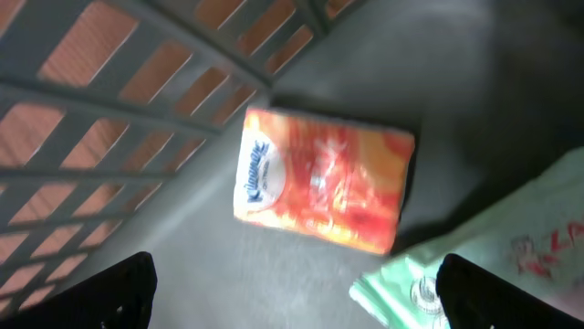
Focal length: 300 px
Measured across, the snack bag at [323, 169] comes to 0.049 meters.
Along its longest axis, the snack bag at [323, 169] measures 0.072 meters.
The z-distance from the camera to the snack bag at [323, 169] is 0.124 meters.
